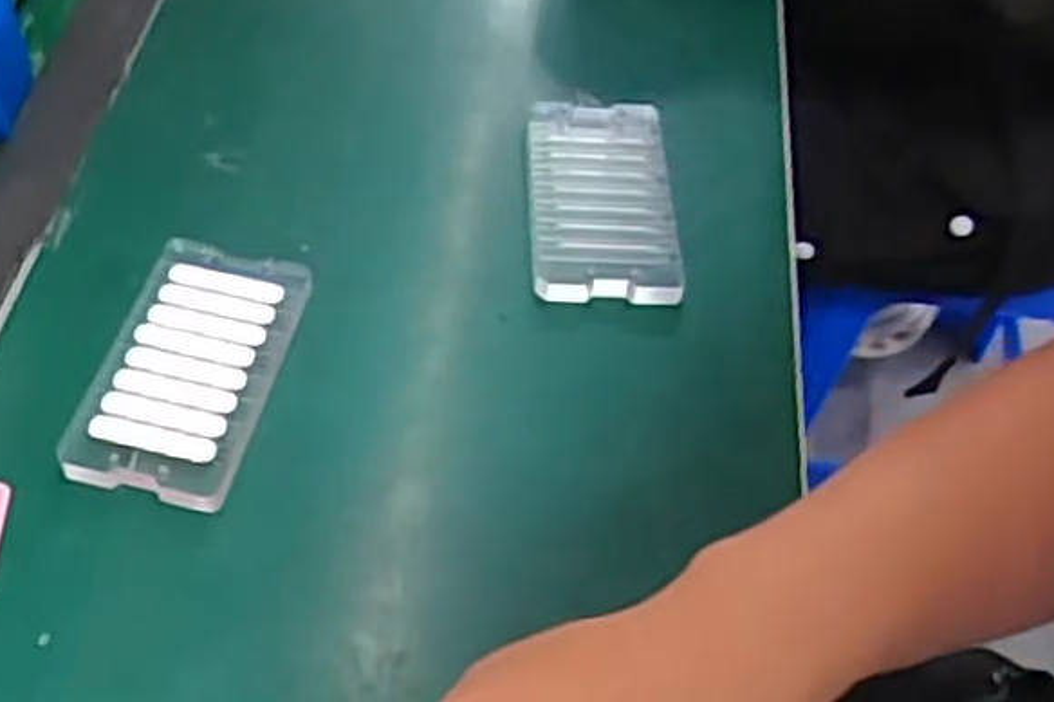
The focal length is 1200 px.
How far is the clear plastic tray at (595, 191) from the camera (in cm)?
59.0
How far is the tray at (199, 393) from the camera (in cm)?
50.9
